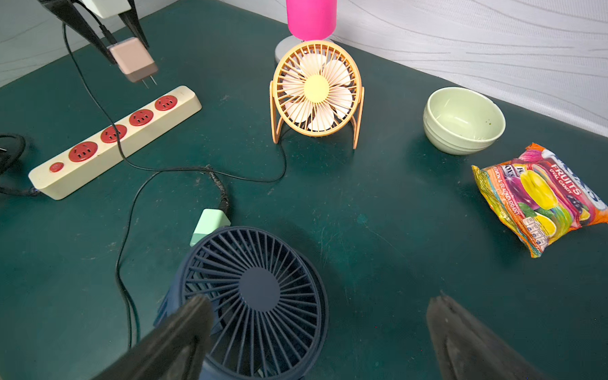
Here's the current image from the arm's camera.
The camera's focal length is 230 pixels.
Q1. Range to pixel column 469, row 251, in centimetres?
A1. 30.7 cm.

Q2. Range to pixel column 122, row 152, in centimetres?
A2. 38.0 cm.

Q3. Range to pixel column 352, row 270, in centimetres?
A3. 29.9 cm.

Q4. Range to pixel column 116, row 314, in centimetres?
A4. 28.1 cm.

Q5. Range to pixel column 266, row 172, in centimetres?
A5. 37.9 cm.

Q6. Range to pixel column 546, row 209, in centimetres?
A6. 28.4 cm.

